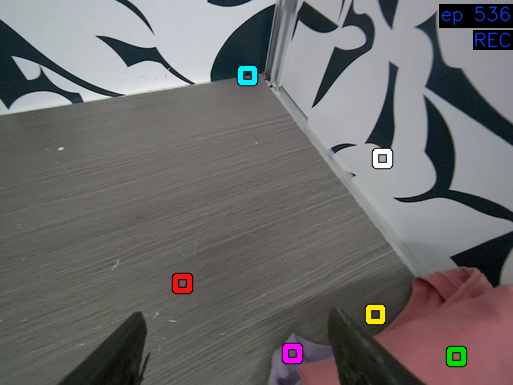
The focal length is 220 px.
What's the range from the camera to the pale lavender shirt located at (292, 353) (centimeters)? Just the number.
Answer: 20.4
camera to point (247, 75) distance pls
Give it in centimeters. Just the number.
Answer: 50.2
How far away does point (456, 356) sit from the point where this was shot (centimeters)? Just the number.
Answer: 16.3
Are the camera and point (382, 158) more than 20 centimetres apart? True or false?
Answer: True.
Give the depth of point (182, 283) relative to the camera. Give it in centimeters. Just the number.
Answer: 23.1
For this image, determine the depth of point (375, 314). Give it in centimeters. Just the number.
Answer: 24.4
